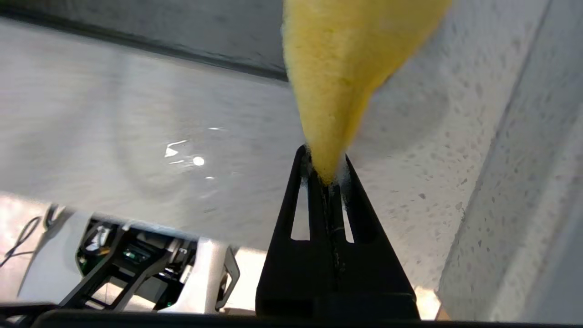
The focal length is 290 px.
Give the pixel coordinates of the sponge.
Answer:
[346, 69]

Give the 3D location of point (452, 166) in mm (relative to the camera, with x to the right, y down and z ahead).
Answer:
(92, 1, 168)

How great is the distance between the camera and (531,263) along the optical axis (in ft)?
0.450

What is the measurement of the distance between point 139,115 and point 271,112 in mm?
74

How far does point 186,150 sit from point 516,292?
186 millimetres

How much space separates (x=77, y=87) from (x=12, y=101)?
3.9 centimetres

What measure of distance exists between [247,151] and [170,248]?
904 mm

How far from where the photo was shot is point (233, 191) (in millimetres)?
172

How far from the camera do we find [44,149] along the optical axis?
168 millimetres

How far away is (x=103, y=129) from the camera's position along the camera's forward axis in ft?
0.543

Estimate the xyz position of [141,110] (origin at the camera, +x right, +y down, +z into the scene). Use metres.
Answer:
(-0.085, -0.031, 0.163)

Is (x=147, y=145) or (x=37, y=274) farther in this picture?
(x=37, y=274)

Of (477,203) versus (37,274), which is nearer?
(477,203)

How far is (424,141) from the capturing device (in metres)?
0.166

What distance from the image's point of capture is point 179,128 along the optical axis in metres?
0.165

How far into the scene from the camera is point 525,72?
0.154 metres

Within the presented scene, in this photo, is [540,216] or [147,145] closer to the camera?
[540,216]

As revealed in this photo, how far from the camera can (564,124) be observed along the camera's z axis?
0.431 feet
